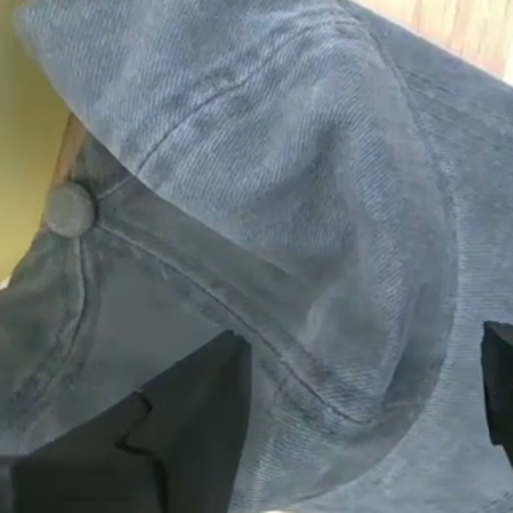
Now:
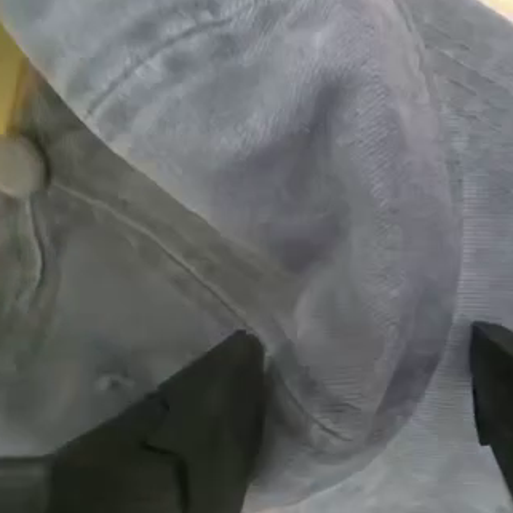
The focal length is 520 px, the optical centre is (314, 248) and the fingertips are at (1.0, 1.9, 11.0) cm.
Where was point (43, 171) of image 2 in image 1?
[92, 214]
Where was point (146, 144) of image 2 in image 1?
[183, 189]
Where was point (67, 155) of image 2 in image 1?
[113, 200]
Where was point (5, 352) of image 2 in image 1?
[53, 373]
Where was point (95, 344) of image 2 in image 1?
[130, 366]
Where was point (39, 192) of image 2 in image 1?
[87, 232]
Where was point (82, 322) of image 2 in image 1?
[120, 347]
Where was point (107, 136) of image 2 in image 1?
[154, 185]
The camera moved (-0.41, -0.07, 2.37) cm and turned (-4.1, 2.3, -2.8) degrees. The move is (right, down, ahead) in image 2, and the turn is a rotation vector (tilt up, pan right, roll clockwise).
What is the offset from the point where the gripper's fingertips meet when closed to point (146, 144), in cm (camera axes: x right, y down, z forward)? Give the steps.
In image 1: (183, 189)
Lens distortion: too large to triangulate
Estimated depth ≈ 9.2 cm
Right of the camera = (x - centre x) × depth / focal length = (146 - 314) × 9.2 / 520 = -3.0 cm
Down from the camera = (y - centre y) × depth / focal length = (144 - 248) × 9.2 / 520 = -1.8 cm
Offset = (right, down, depth) - fingertips = (-3.0, -1.8, 9.2) - (1.0, 1.9, 11.0) = (-4.0, -3.7, -1.8) cm
Would closing now pinch that exact spot? no
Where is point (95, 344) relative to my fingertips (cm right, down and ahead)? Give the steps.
In image 1: (130, 366)
Lens distortion: too large to triangulate
Estimated depth ≈ 12.4 cm
Right of the camera = (x - centre x) × depth / focal length = (95 - 314) × 12.4 / 520 = -5.2 cm
Down from the camera = (y - centre y) × depth / focal length = (344 - 248) × 12.4 / 520 = 2.3 cm
Offset = (right, down, depth) - fingertips = (-5.2, 2.3, 12.4) - (1.0, 1.9, 11.0) = (-6.2, 0.4, 1.4) cm
Would closing now pinch that exact spot? no
